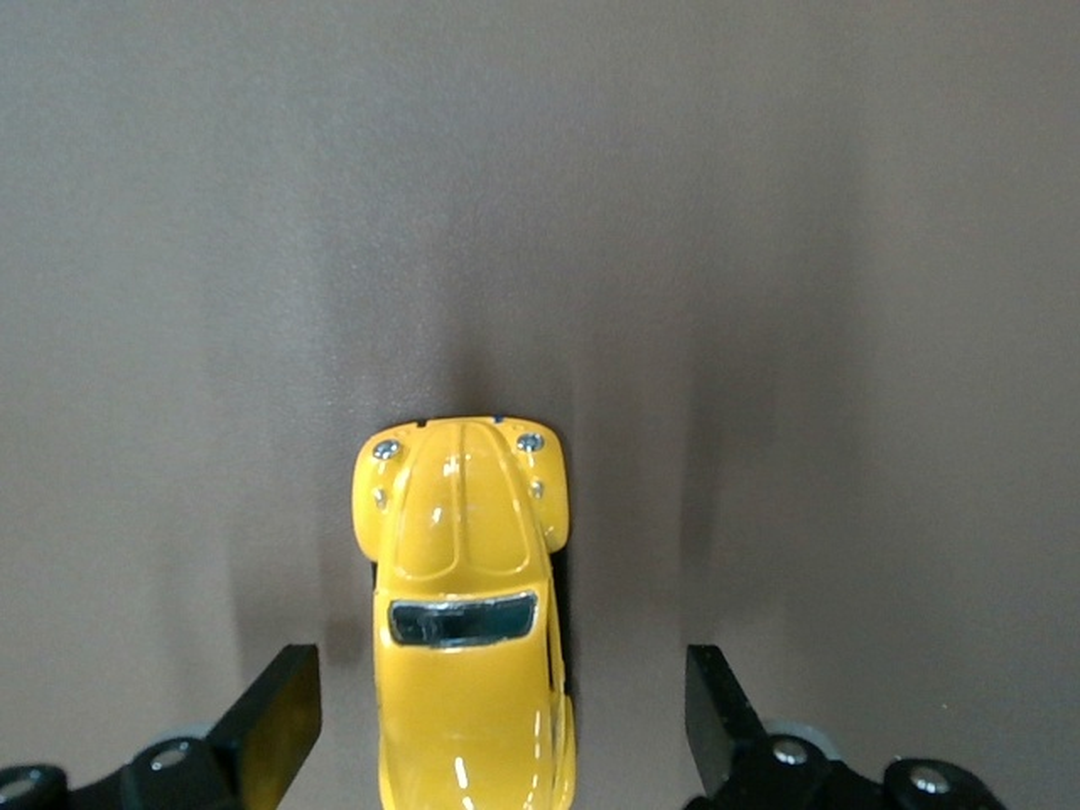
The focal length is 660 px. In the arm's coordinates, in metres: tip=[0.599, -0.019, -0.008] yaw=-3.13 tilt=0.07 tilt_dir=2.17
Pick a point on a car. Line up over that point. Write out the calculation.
Car: pixel (464, 608)
Spot straight below the gripper: (504, 659)
Error right in the image ~ -0.007 m
Error up in the image ~ 0.027 m
Image right, in the arm's axes = (cos(yaw), sin(yaw)) = (cos(-3.13), sin(-3.13)) = (-1.000, -0.012)
Image up, in the arm's axes = (-sin(yaw), cos(yaw)) = (0.012, -1.000)
Move = error right * image right + error up * image up = -0.007 * (-1.000, -0.012) + 0.027 * (0.012, -1.000) = (0.007, -0.027) m
Goal = tip + move = (0.599, -0.019) + (0.007, -0.027) = (0.606, -0.046) m
Length of the move = sqrt(0.007**2 + (-0.027)**2) = 0.028 m
Already lined up (within 0.02 m)? 0.028 >= 0.02, so no
